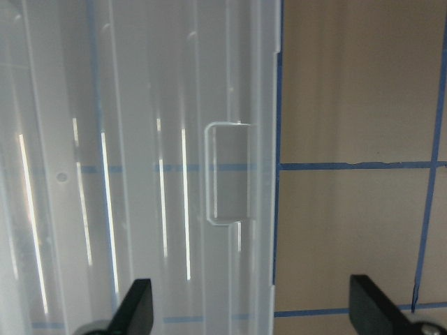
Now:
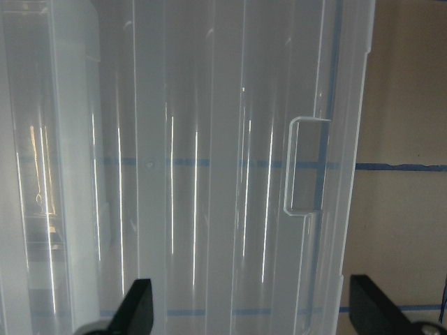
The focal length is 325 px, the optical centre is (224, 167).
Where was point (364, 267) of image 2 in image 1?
[328, 270]
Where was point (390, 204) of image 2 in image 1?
[351, 203]
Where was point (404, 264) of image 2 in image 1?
[370, 264]
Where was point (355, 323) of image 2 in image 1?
on the gripper
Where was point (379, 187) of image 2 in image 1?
[339, 187]
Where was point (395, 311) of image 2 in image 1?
on the gripper
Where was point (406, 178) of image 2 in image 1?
[366, 176]
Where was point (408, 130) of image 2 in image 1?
[366, 127]
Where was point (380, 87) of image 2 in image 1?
[333, 84]
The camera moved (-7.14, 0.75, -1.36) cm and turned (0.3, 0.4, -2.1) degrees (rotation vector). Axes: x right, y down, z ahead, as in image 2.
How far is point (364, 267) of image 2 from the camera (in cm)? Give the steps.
Match in image 1: (328, 270)
Lens distortion: small
Corrected for the turn = (328, 270) rotated by (-0.3, -0.4, 2.1) degrees = (322, 275)
Disparity in x = 322 - 364 = -42 px
Pixels from centre = 322 - 224 = 98 px
Depth = (focal length * move right - pixels from centre * move ahead) / disparity = (325 * (-7.14) - 98 * (-1.36)) / (-42) = (-2320.5 - (-133.28)) / (-42) = -2187.22 / (-42) = 52.1 cm
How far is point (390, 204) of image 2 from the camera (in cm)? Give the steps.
Match in image 1: (351, 203)
Lens distortion: small
Corrected for the turn = (351, 203) rotated by (-0.3, -0.4, 2.1) degrees = (347, 209)
Disparity in x = 347 - 390 = -43 px
Pixels from centre = 347 - 224 = 123 px
Depth = (focal length * move right - pixels from centre * move ahead) / disparity = (325 * (-7.14) - 123 * (-1.36)) / (-43) = (-2320.5 - (-167.28)) / (-43) = -2153.22 / (-43) = 50.1 cm
